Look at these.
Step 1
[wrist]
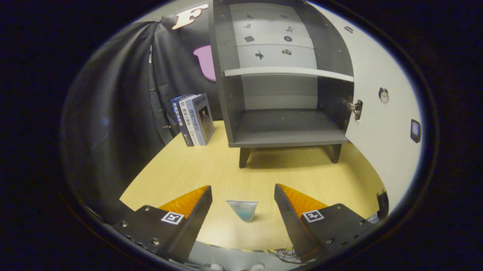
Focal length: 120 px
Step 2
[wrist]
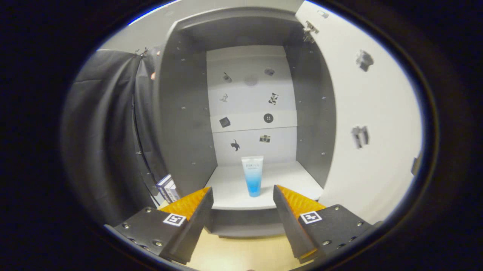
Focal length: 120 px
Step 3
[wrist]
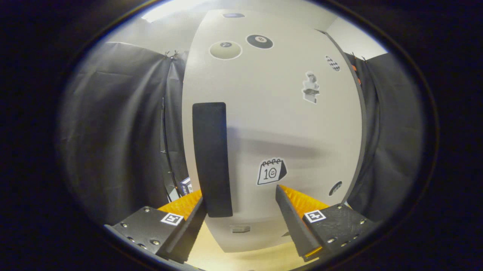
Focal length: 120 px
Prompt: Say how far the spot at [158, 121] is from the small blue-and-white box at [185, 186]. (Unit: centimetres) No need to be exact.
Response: approximately 57 cm

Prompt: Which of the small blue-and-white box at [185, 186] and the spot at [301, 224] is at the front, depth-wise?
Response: the spot at [301, 224]

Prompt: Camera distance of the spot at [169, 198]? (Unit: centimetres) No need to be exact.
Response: approximately 72 cm

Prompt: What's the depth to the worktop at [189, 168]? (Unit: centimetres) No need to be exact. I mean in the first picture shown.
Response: approximately 40 cm

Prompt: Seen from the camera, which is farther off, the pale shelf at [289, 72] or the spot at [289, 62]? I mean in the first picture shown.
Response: the spot at [289, 62]

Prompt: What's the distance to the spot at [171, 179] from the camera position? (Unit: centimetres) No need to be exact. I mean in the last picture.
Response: approximately 77 cm

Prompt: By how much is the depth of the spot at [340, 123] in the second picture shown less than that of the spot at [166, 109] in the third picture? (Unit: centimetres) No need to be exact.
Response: 54 cm

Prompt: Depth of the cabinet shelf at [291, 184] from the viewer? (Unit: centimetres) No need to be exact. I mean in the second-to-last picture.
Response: approximately 32 cm

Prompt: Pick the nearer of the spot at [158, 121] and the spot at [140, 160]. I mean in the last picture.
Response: the spot at [140, 160]

